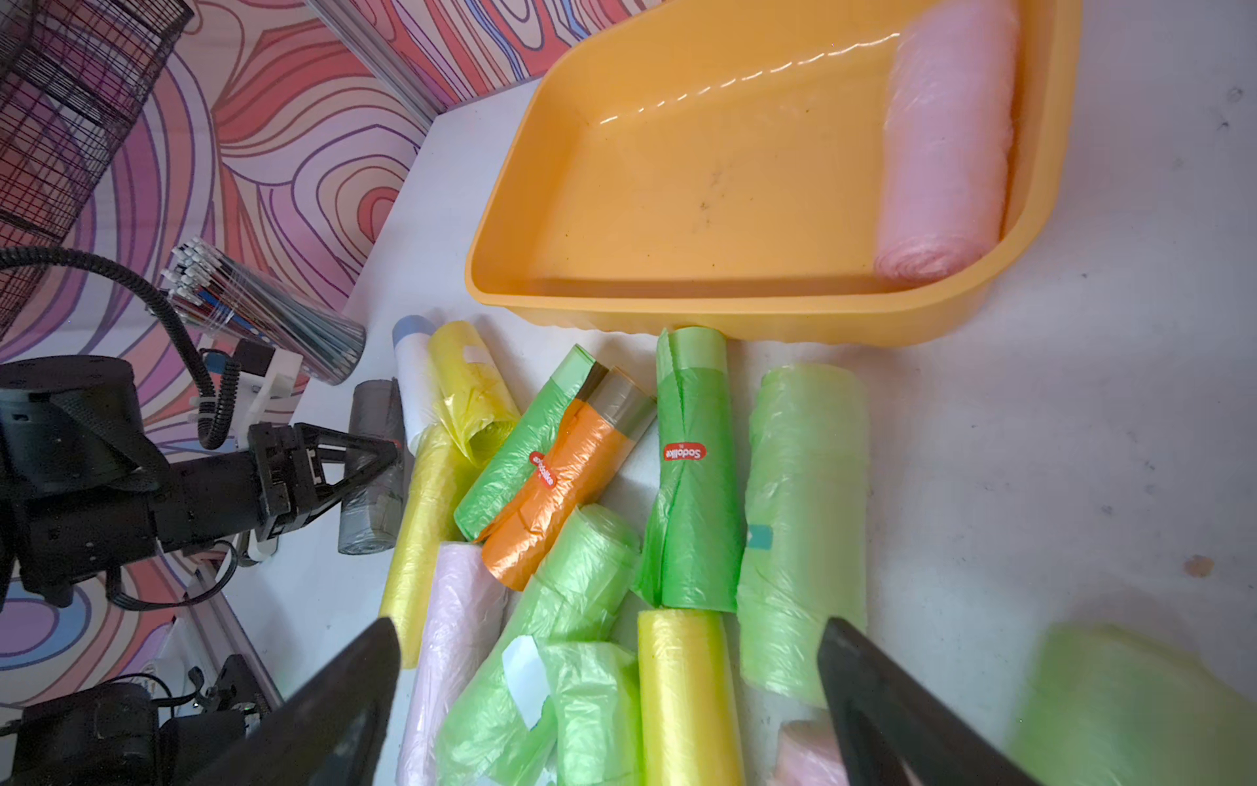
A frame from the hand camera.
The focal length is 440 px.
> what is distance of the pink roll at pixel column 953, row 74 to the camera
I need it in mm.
225 mm
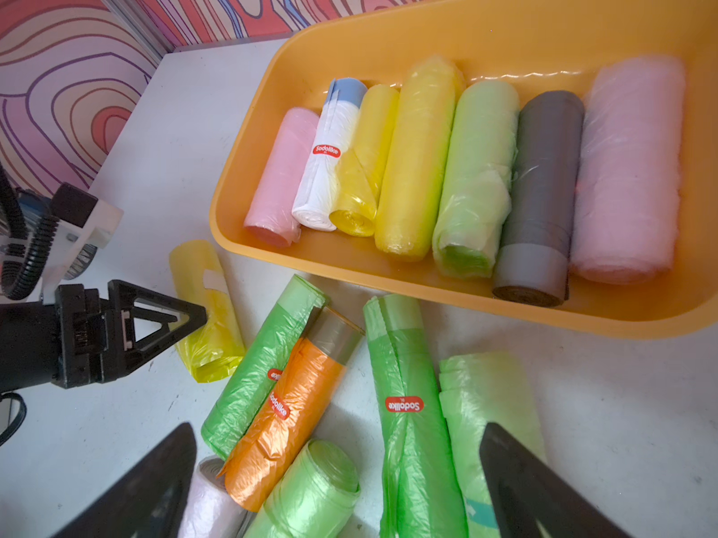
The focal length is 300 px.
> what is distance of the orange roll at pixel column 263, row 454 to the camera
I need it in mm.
227 mm
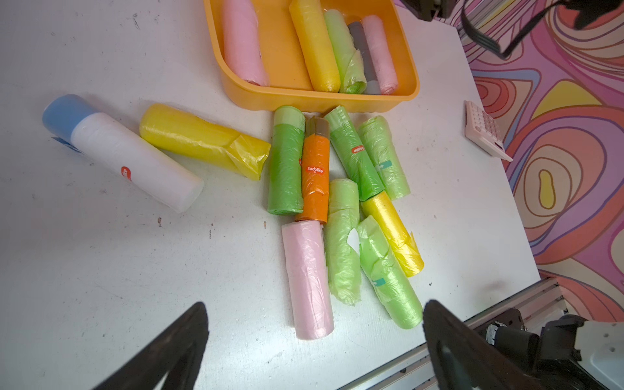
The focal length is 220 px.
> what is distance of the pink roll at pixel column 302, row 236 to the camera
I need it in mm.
272 mm
